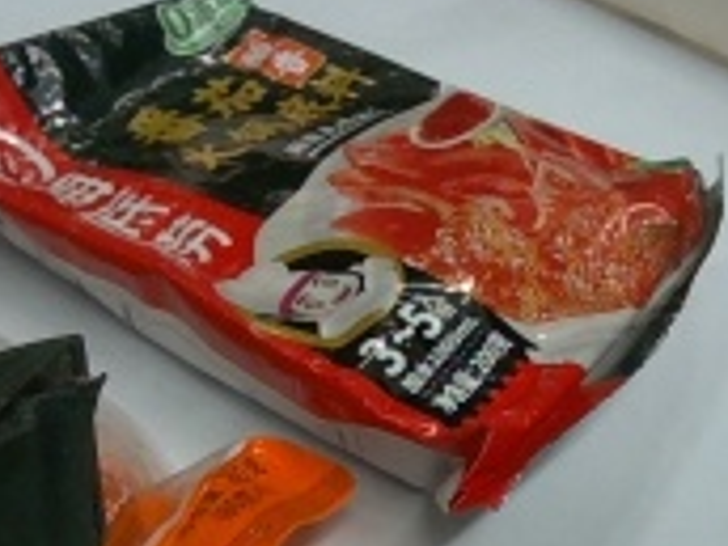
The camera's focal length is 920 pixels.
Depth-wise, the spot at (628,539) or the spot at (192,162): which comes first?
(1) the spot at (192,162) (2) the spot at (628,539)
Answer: (2) the spot at (628,539)
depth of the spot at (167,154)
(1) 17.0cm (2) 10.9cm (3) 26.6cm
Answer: (3) 26.6cm
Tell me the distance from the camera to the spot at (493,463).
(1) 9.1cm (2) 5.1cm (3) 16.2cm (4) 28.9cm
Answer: (3) 16.2cm
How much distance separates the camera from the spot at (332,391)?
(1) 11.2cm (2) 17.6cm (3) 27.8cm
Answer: (2) 17.6cm
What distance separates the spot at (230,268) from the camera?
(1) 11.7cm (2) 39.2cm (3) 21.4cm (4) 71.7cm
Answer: (3) 21.4cm
